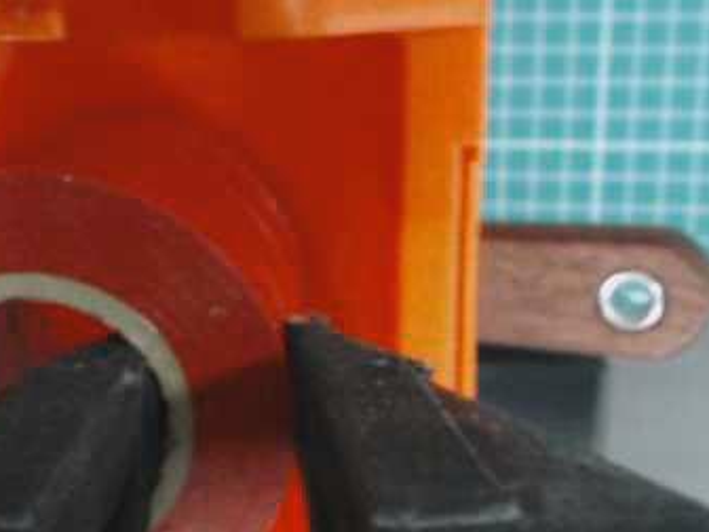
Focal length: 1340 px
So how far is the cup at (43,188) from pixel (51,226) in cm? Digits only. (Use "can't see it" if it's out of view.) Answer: can't see it
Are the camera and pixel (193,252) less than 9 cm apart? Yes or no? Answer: no
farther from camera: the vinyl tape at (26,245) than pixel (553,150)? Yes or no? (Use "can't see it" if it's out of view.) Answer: no
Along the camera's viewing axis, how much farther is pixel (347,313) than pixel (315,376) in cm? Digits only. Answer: 8.0
